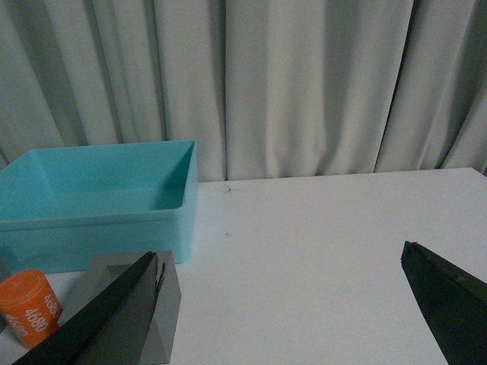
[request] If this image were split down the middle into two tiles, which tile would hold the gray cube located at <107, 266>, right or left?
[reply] left
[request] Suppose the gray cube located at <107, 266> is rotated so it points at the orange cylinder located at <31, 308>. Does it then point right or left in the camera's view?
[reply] left
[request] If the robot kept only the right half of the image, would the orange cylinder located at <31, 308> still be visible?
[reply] no
